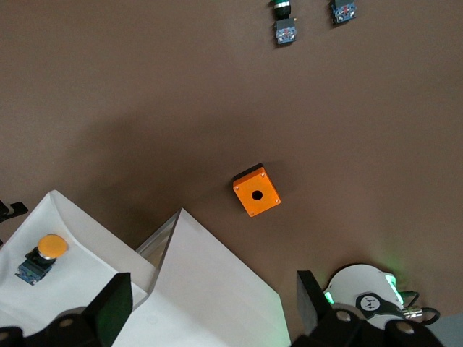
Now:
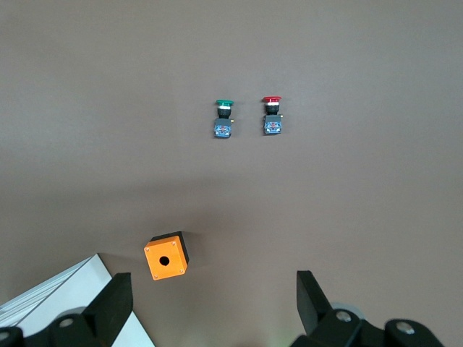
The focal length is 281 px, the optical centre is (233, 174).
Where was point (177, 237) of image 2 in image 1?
[262, 168]
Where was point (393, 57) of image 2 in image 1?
out of view
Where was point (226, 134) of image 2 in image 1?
[292, 38]
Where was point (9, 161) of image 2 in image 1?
[67, 138]
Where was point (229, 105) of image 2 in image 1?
[287, 1]
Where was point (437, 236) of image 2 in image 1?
out of view
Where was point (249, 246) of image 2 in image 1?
[338, 159]
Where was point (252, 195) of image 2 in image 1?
[332, 103]
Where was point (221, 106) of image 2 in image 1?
[278, 4]
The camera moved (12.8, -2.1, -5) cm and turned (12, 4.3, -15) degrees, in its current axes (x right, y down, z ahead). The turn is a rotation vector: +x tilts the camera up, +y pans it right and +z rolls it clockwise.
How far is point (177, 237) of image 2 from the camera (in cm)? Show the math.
In image 1: (262, 168)
Lens distortion: small
With the camera's turn undone = (262, 168) rotated by (-12, -4.3, 15) degrees = (234, 232)
Parallax in x = 234 − 177 = 57 px
Pixels from centre = 234 − 233 = 1 px
Depth = (focal length × move right − pixels from centre × move ahead) ÷ parallax = (281 × 12.8 − 1 × (-5)) ÷ 57 = (3596.8 − (-5)) ÷ 57 = 3601.8 ÷ 57 = 63.2 cm
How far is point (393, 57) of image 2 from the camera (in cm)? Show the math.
In image 1: out of view, so can't triangulate
Estimated depth ≈ 59.2 cm
